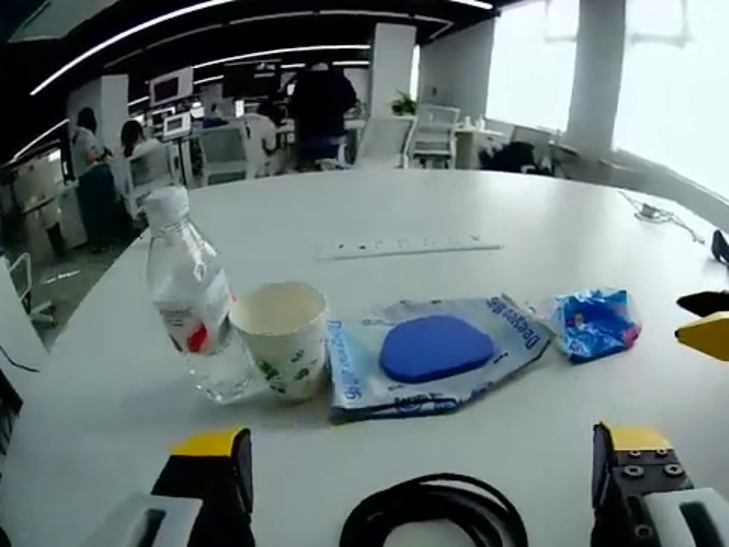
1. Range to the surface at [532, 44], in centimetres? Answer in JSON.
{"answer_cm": 260.8}
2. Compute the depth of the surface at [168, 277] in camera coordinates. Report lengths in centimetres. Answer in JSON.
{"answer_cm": 18.7}
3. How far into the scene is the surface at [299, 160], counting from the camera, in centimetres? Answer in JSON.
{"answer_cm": 254.2}
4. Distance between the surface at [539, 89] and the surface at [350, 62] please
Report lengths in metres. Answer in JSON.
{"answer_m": 3.285}
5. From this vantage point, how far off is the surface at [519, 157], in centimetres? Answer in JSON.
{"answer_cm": 227.9}
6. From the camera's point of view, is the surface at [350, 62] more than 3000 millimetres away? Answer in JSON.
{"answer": true}
